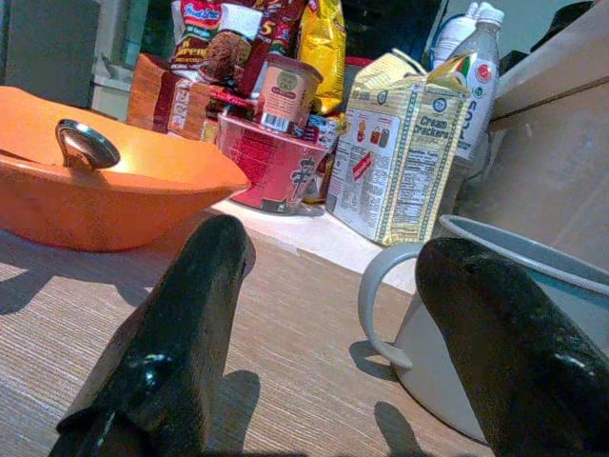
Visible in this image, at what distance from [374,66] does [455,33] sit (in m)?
0.207

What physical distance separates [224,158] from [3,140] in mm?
143

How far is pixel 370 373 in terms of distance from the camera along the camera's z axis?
18.4 cm

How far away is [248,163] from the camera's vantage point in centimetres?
40.1

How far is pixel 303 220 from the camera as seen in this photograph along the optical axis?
44.4 centimetres

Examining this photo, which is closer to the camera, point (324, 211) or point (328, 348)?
point (328, 348)

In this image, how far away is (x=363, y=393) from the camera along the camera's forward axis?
6.62 inches

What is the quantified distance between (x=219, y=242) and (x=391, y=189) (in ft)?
1.170

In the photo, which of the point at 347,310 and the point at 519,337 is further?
the point at 347,310

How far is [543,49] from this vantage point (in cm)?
35.2

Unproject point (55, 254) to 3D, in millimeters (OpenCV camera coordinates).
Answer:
(-128, 16, 196)

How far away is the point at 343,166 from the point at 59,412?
1.379ft

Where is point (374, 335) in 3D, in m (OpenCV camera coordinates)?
(0.032, 0.051, 0.172)

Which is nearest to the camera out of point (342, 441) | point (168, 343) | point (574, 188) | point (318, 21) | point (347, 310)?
point (168, 343)

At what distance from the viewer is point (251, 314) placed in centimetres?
20.2

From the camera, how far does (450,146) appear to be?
1.366 feet

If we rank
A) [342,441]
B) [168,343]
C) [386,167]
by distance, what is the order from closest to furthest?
[168,343] → [342,441] → [386,167]

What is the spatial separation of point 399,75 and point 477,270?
1.476 ft

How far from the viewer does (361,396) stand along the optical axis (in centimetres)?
16.6

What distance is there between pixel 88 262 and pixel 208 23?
458 millimetres

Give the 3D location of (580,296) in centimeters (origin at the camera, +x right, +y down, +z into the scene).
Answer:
(10.0, 2.6, 13.6)

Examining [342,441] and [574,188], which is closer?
[342,441]

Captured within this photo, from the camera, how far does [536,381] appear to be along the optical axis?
0.197ft
